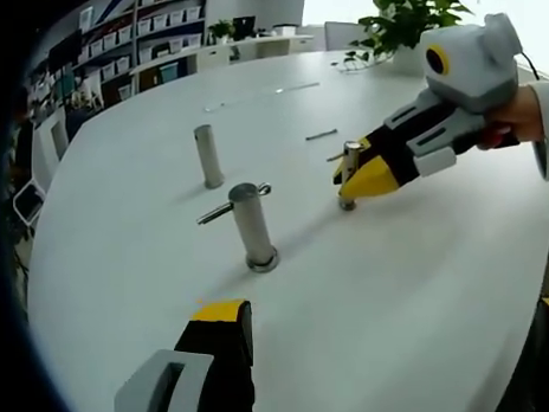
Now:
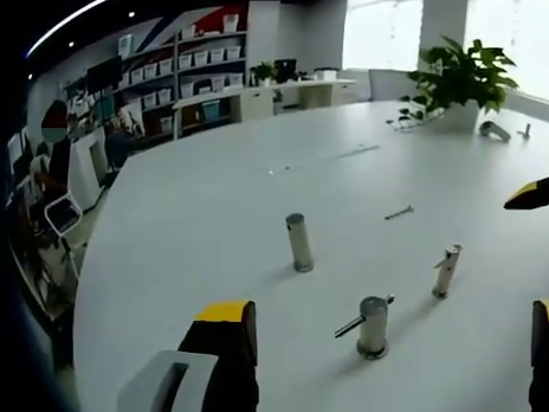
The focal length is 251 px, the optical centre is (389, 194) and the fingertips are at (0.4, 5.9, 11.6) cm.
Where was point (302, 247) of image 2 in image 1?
[209, 157]
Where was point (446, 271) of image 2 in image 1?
[347, 173]
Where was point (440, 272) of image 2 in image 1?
[341, 173]
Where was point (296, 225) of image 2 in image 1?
[202, 134]
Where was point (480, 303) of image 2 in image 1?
[395, 218]
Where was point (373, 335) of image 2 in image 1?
[256, 243]
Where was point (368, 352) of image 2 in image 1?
[255, 263]
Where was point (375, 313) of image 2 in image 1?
[244, 199]
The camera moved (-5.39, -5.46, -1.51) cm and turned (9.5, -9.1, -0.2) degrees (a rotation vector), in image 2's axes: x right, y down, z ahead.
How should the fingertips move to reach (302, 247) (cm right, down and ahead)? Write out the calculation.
Match in image 1: (209, 157)
Lens distortion: too large to triangulate
Estimated depth ~ 24.3 cm
Right of the camera ~ -9.1 cm
Down from the camera ~ 5.5 cm
From the fingertips = (right, down, depth) - fingertips = (-9.1, 5.5, 24.3) - (0.4, 5.9, 11.6) = (-9.5, -0.4, 12.7) cm
If I closed now, would that point be between the fingertips? no
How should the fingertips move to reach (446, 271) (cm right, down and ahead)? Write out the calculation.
Match in image 1: (347, 173)
Lens distortion: small
Corrected for the turn = (347, 173) rotated by (-9.5, 9.1, 0.2) degrees = (387, 215)
Parallax in x = 387 - 446 = -59 px
Pixels from centre = 387 - 389 = -2 px
Depth = (focal length * move right - pixels from centre * move ahead) / parallax = (251 * (-5.39) - (-2) * (-1.51)) / (-59) = (-1352.89 - 3.02) / (-59) = -1355.91 / (-59) = 23.0 cm
Right of the camera ~ 5.5 cm
Down from the camera ~ 7.5 cm
From the fingertips = (right, down, depth) - fingertips = (5.5, 7.5, 23.0) - (0.4, 5.9, 11.6) = (5.1, 1.6, 11.4) cm
If I closed now, would that point be between the fingertips? no
